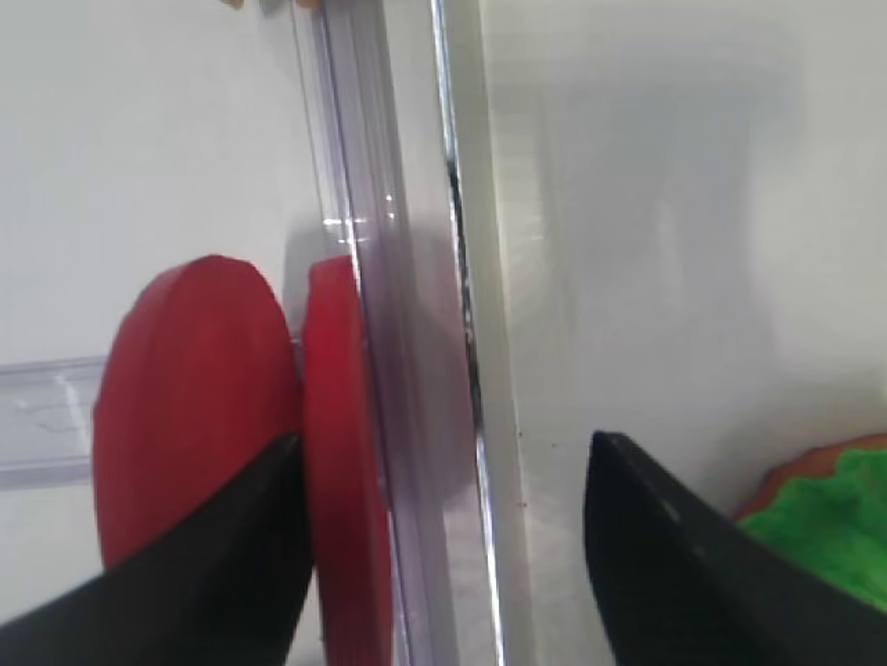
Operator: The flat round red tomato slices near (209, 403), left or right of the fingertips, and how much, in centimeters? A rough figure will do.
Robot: left 4 centimetres
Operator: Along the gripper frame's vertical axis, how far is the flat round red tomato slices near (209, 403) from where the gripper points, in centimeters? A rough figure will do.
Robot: up 1 centimetre
